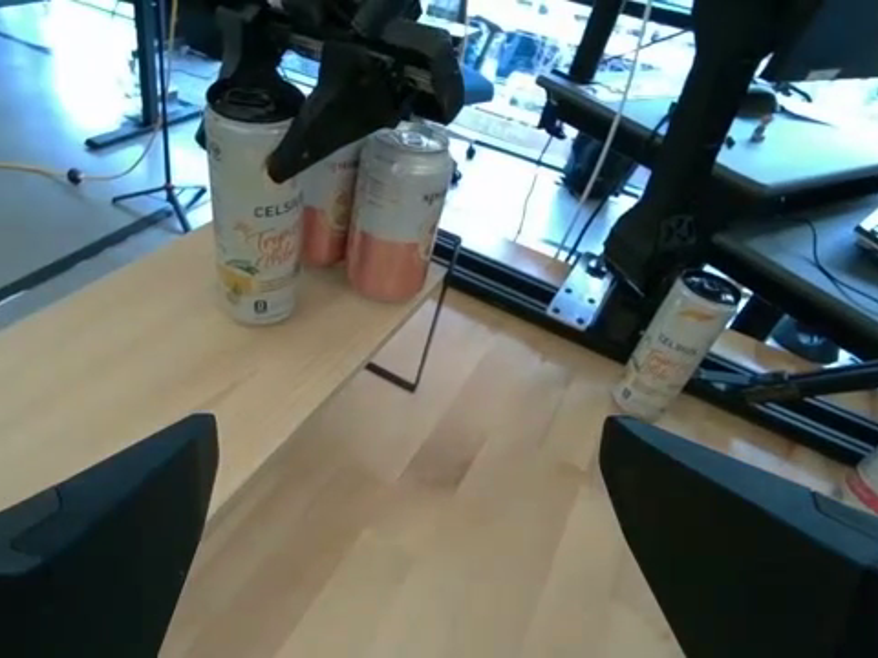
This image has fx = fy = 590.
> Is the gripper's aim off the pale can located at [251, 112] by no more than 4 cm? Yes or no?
no
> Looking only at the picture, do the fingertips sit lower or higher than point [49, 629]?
higher
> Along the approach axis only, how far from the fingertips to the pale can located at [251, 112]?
around 25.3 cm
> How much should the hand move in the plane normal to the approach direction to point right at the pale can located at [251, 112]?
left 6.7 cm; up 6.0 cm
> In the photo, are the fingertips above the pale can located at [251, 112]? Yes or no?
no
